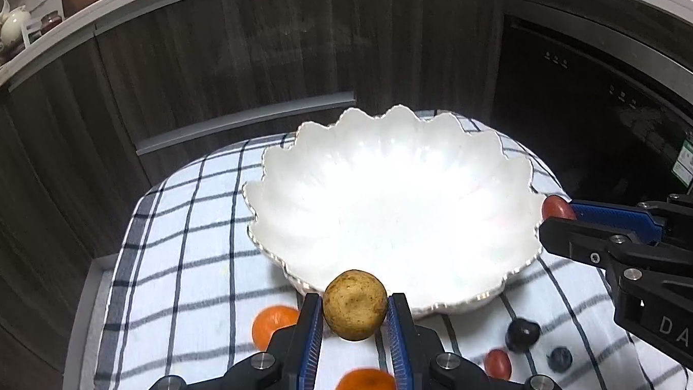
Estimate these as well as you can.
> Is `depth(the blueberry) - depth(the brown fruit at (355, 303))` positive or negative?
positive
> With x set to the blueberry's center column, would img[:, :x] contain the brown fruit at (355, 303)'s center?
yes
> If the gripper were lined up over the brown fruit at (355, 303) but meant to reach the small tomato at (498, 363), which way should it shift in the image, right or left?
right
